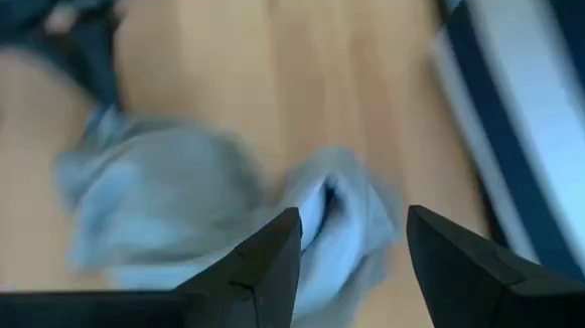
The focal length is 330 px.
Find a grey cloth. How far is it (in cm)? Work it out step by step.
Pixel: (162, 186)
Edges: (60, 158), (384, 272)
Span in the image = √((384 - 60)² + (272 - 158)²) = 343 px
True span ≈ 32.3 cm
Distance from the camera = focal length × true span / span in the image = 330 × 32.3 / 343 = 31.1 cm
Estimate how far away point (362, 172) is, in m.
0.364
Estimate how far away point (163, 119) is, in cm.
31.0
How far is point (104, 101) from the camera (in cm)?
24.4
